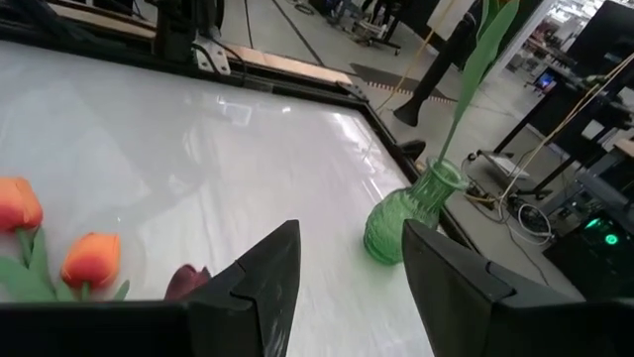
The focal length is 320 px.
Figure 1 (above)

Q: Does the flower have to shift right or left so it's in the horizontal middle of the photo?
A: right
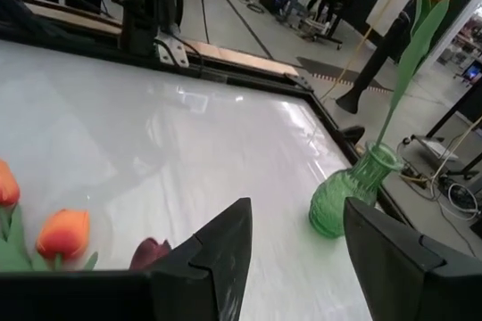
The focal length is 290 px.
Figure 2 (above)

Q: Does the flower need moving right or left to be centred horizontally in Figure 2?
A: right
